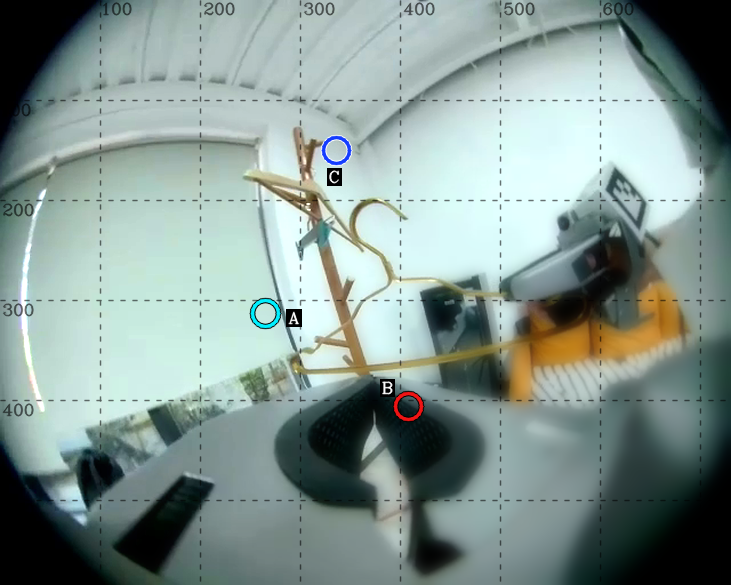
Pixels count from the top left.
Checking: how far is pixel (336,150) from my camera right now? 1371 millimetres
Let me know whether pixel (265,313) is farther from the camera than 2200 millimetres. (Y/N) N
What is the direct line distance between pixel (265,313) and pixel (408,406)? 1112 millimetres
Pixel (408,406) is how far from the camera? 59 millimetres
